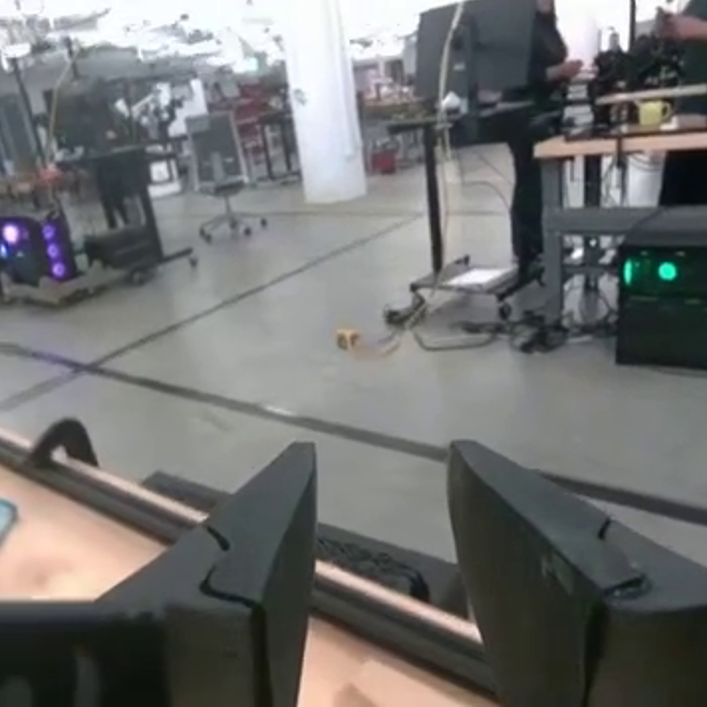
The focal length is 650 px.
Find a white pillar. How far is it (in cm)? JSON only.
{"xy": [320, 64], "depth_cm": 540.0}
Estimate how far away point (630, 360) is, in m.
2.566
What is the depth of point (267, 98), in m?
5.762
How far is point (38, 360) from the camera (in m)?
3.407
